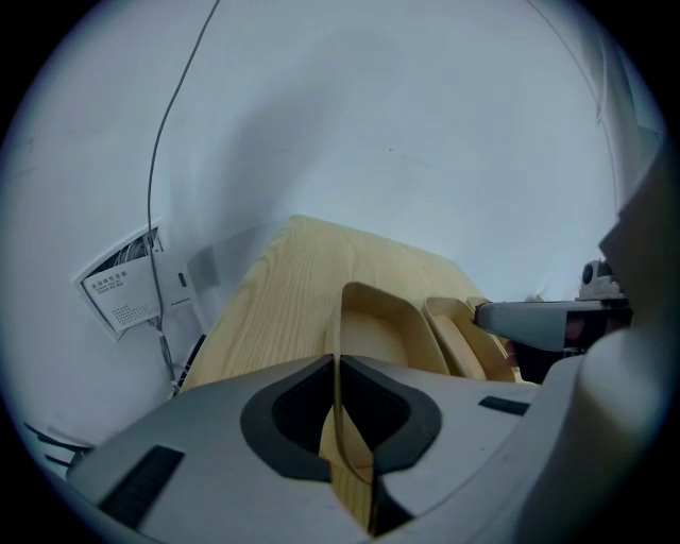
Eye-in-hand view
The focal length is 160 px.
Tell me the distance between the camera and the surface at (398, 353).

6.5 in

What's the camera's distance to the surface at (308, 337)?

6.7 in

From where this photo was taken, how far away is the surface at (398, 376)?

2.8 in

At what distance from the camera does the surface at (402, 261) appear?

15.5 in

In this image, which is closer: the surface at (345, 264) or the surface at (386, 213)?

the surface at (345, 264)

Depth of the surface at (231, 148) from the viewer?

12.8 in

